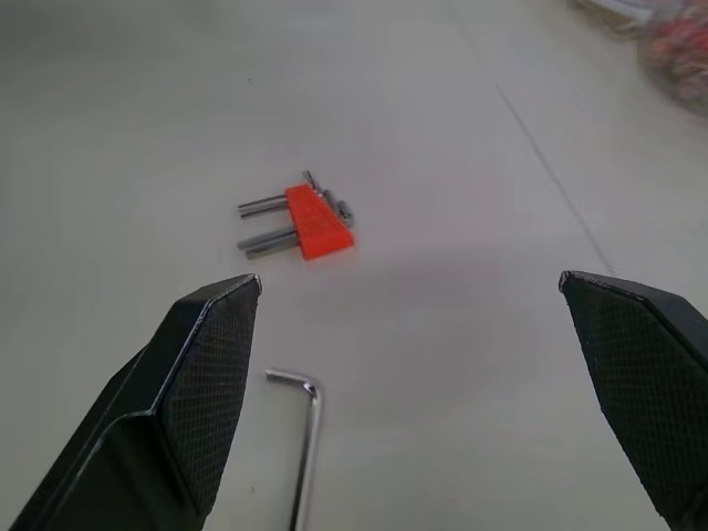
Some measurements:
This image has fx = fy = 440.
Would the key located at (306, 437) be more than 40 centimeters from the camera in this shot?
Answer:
no
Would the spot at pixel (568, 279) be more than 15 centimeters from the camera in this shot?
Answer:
no
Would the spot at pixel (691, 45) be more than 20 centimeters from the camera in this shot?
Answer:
yes
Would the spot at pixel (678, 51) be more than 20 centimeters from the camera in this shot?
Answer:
yes
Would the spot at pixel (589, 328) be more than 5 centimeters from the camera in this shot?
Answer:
yes
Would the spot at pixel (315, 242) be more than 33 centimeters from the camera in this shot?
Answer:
no
